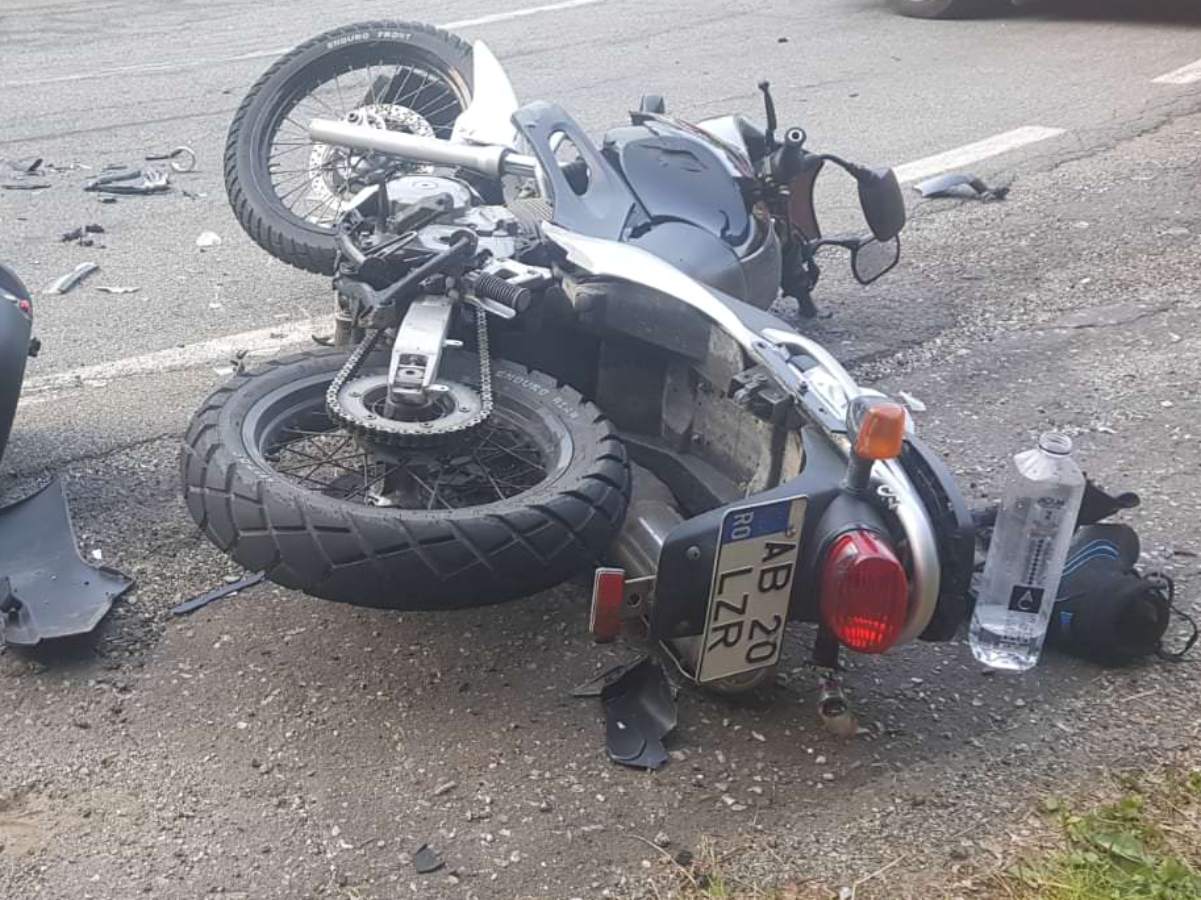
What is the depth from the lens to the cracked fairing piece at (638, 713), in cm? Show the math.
Edges: (641, 658), (653, 770)
Actual size across the line of sight ~ 20.9 cm
Size in the image = sqrt((653 - 641)**2 + (770 - 658)**2) = 113 px
Focal length ~ 1610 px
Depth = focal length * actual size / size in the image = 1610 * 20.9 / 113 = 297.8 cm
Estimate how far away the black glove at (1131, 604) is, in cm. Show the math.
Edges: (1048, 633), (1198, 633)
Actual size across the line of sight ~ 29.2 cm
Size in the image = 1198 - 1048 = 150 px
Depth = focal length * actual size / size in the image = 1610 * 29.2 / 150 = 313.4 cm
